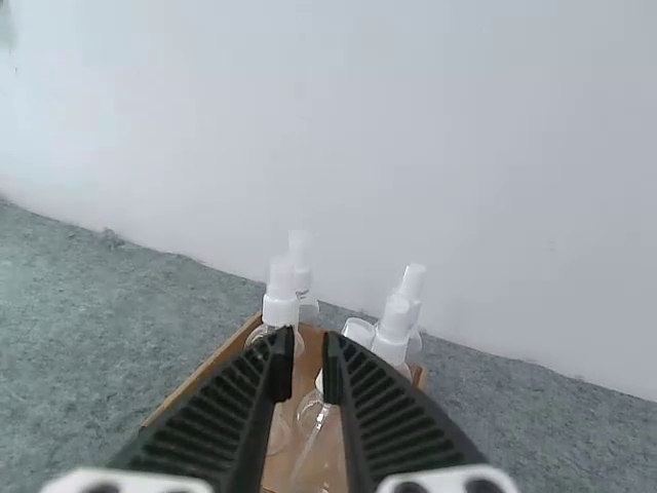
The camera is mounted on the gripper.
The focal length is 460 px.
(1) What's the additional depth of point [568, 350] compared with point [353, 388]?
Solution: 358 millimetres.
(2) What's the additional depth of point [538, 335] compared with the bottles located at [279, 298]?
Solution: 138 millimetres.
(3) What's the additional depth of point [111, 178] compared with point [505, 55]?
Solution: 183 millimetres.
(4) Point [383, 61] — depth?
Solution: 425 millimetres.
(5) depth of point [34, 342]
Solution: 410 millimetres.
